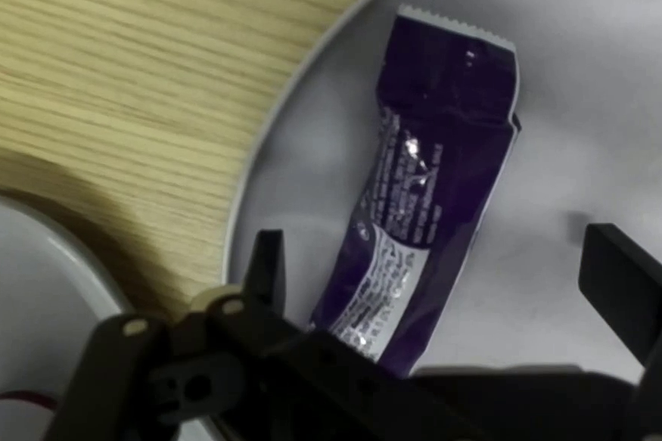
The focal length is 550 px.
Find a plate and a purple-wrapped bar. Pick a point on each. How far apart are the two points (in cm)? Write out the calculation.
Plate: pixel (648, 9), depth ≈ 14.8 cm
Purple-wrapped bar: pixel (447, 88), depth ≈ 14.0 cm
Difference across the image ≈ 6.0 cm
Depth difference = 14.8 - 14.0 = 0.8 cm
Straight-line distance = √(difference across the image² + depth difference²) = √(6.0² + 0.8²) = 6.1 cm
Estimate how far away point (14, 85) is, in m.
0.184
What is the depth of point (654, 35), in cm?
15.1
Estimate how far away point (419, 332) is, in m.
0.161
